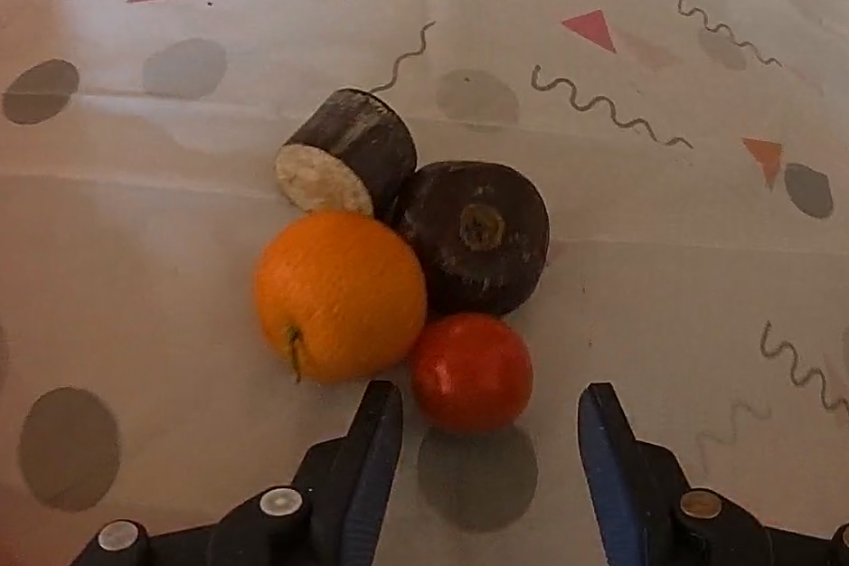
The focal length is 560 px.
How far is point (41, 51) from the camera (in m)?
0.15
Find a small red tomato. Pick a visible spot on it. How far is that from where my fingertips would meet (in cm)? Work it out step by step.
Where the fingertips would meet: pixel (486, 395), depth: about 13.1 cm
Small red tomato: pixel (472, 371), depth: about 11.9 cm
Ahead = object depth - fingertip depth = 11.9 - 13.1 = -1.2 cm
Right of the fingertips: about -0.3 cm
Down from the fingertips: about -0.9 cm
Total distance = sqrt(ahead^2 + right^2 + down^2) = sqrt((-1.2)^2 + (-0.3)^2 + (-0.9)^2) = 1.5 cm
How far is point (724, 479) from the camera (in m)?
0.15
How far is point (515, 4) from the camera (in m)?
0.22
